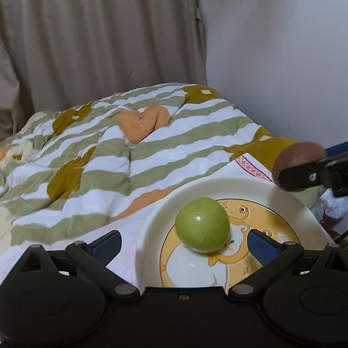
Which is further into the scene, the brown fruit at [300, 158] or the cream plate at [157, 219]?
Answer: cream plate
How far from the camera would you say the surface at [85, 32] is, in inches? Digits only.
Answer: 32.6
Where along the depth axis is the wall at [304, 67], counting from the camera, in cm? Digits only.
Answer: 53.0
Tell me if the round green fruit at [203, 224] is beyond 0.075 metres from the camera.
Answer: yes
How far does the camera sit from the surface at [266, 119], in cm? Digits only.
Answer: 84.5
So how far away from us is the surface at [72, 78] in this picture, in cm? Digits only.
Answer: 99.1
